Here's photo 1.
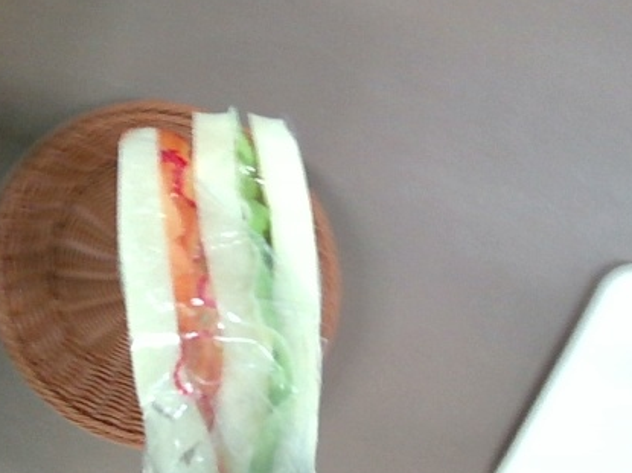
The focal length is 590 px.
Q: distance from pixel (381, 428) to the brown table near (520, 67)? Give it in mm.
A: 348
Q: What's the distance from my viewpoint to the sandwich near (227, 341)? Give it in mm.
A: 127
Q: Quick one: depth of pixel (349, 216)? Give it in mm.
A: 526
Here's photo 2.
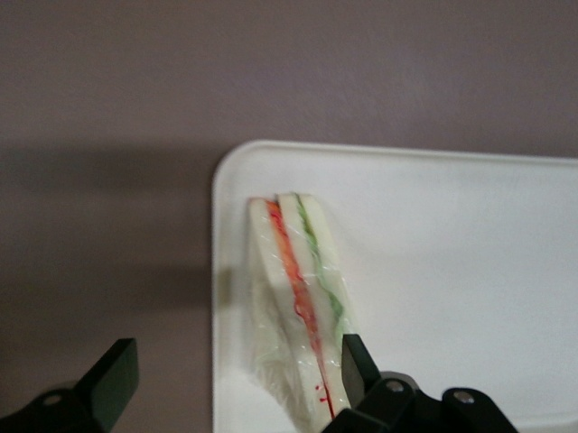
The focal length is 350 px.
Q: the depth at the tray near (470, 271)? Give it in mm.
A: 293
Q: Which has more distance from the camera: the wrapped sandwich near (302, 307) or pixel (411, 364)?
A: pixel (411, 364)
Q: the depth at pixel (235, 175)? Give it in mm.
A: 247
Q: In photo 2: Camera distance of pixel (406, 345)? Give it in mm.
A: 301
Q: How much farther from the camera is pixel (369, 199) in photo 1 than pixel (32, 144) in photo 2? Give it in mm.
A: 296
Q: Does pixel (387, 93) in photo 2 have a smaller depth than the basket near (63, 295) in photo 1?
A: Yes
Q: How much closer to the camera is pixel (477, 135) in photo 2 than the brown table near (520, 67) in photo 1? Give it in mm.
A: 235
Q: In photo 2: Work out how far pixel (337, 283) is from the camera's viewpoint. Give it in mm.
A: 228
